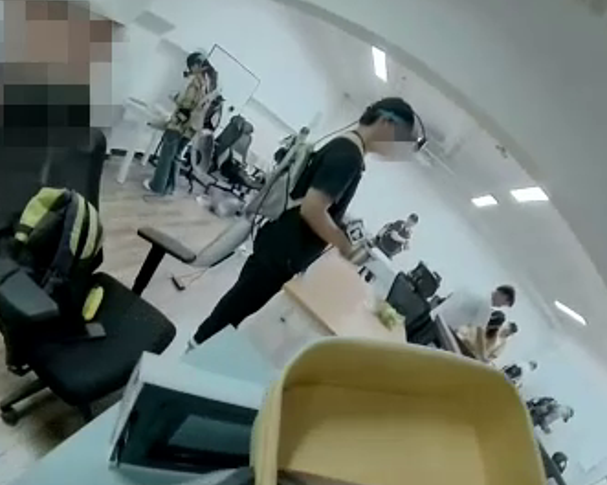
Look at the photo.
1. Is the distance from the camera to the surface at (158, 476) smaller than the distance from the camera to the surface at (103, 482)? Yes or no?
No.
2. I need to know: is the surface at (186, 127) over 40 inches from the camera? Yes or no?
Yes.
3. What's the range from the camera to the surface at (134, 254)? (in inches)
Roughly 73.0 inches from the viewpoint.
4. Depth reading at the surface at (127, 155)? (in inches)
Maybe 106.7 inches.
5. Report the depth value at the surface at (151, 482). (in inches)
Looks like 10.8 inches.
